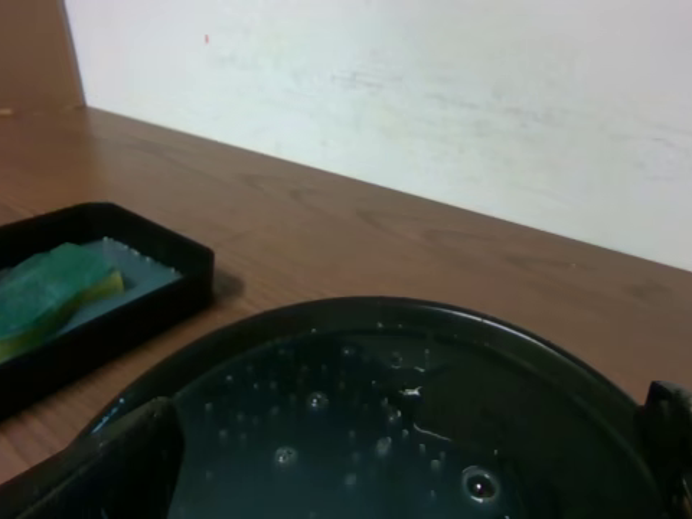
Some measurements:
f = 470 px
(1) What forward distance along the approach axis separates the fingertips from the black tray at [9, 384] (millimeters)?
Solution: 145
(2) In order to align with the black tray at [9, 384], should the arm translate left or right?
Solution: left
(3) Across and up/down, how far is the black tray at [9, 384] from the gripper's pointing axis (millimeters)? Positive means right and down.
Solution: [-231, 111]
